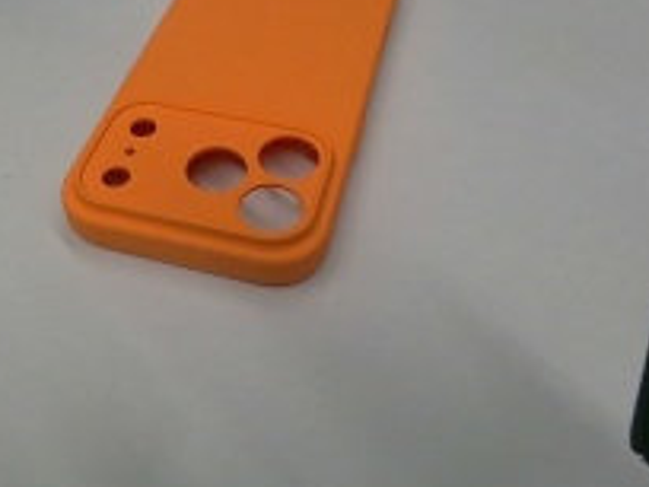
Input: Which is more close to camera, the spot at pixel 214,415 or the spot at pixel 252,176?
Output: the spot at pixel 214,415
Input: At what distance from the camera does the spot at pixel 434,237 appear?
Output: 19.7 cm
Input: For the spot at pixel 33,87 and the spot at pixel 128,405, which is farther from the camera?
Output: the spot at pixel 33,87
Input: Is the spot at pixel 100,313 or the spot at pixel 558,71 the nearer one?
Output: the spot at pixel 100,313
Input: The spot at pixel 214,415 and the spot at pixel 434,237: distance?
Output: 7.9 cm
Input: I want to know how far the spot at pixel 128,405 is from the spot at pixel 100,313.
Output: 2.8 cm
